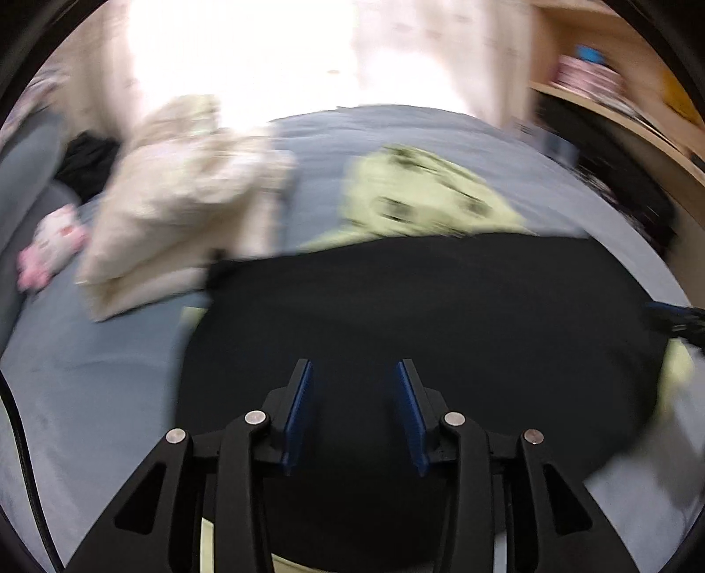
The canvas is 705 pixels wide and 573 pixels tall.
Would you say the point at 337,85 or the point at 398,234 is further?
the point at 337,85

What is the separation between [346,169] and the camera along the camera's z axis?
0.450m

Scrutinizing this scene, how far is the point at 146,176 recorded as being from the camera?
0.650ft

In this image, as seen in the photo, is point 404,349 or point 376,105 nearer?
point 404,349

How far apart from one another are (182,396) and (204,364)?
0.033 m

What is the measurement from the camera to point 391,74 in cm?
84.0

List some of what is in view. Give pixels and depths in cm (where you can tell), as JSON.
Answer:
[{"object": "flat black cloth garment", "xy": [419, 318], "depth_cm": 21.0}, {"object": "grey-blue bed", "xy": [88, 375]}]

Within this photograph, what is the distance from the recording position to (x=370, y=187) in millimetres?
351

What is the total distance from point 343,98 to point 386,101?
18.5 cm

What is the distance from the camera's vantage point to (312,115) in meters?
0.831

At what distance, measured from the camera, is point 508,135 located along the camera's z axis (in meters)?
0.695

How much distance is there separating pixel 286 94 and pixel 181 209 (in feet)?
3.360

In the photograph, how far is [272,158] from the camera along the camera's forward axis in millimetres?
296

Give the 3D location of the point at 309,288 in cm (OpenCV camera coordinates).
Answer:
(-3.7, -1.0, 23.8)

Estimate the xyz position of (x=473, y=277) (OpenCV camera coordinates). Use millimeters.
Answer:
(117, -21, 238)

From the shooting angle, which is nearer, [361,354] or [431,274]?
[361,354]

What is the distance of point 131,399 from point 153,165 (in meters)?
0.240

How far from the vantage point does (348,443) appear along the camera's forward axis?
150 mm
